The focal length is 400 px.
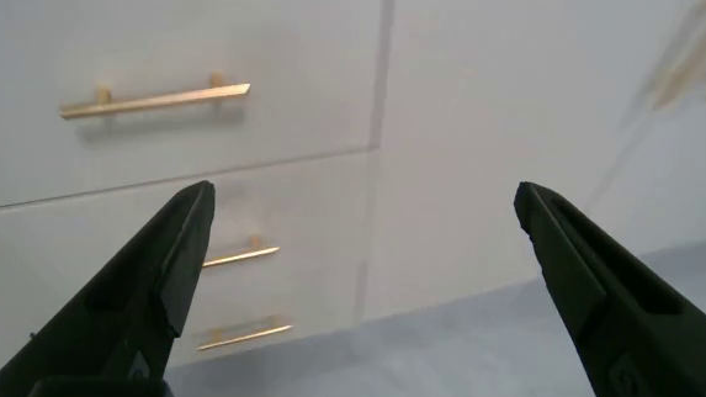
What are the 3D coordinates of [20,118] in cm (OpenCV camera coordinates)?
(-26.1, -6.2, 29.9)

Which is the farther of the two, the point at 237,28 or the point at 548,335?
the point at 548,335

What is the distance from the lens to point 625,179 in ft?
2.21

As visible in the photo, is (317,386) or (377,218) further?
(317,386)

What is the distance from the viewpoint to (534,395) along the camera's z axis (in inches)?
32.07

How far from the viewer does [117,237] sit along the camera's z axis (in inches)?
16.14

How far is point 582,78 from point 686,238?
79.8 centimetres

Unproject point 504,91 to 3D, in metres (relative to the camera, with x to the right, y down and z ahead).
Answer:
(0.162, -0.114, 0.435)

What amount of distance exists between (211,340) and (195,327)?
52 millimetres

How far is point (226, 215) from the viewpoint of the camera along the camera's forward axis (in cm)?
43.5

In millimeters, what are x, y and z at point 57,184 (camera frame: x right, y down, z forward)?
(-268, -13, 348)

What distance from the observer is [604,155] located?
59.5 centimetres

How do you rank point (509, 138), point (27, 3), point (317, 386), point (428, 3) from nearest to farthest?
point (27, 3) → point (428, 3) → point (509, 138) → point (317, 386)

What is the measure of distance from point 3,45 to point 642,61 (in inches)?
24.04

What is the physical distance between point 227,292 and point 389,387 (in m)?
0.45

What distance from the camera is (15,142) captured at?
12.23 inches

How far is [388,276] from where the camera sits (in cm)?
62.6

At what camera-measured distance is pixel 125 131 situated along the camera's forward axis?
1.093 feet

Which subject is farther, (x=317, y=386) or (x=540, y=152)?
(x=317, y=386)

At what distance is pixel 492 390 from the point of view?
817mm

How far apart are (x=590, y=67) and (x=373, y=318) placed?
499 millimetres

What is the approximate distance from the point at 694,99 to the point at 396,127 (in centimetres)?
44.7

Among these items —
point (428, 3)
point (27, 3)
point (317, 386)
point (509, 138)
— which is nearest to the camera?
point (27, 3)
